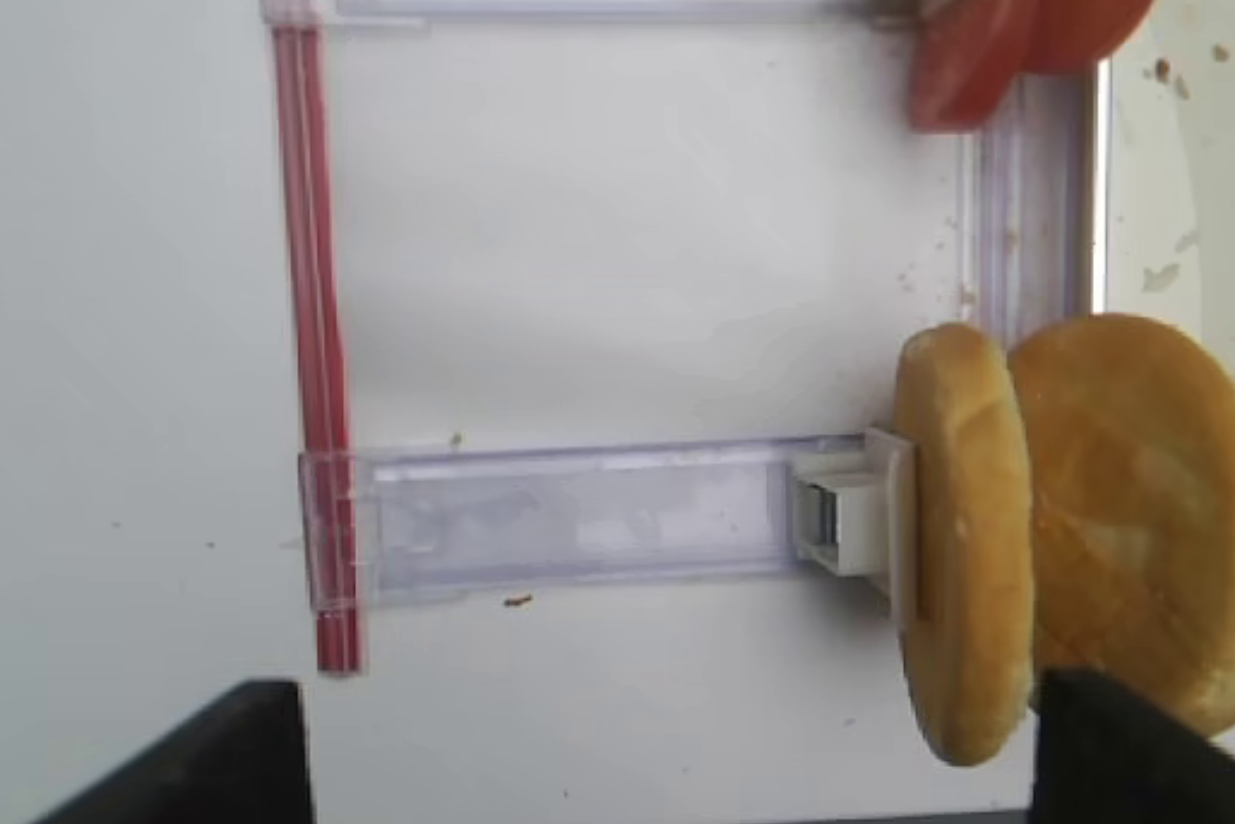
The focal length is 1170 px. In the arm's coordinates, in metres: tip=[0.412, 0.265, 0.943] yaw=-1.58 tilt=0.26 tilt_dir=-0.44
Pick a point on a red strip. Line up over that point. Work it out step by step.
Red strip: at (296, 44)
Going straight down, the gripper lands at: (584, 505)
Error right in the image ≈ -0.065 m
Error up in the image ≈ 0.110 m
Image right, in the arm's axes = (cos(yaw), sin(yaw)) = (cos(-1.58), sin(-1.58)) = (-0.009, -1.000)
Image up, in the arm's axes = (-sin(yaw), cos(yaw)) = (1.000, -0.009)
Move = error right × image right + error up × image up = -0.065 × (-0.009, -1.000) + 0.110 × (1.000, -0.009) = (0.111, 0.064) m
New position = tip + move = (0.412, 0.265) + (0.111, 0.064) = (0.523, 0.329) m
Length of the move = √(0.111² + 0.064²) = 0.128 m
Already lined up (within 0.02 m)? 0.128 ≥ 0.02, so no
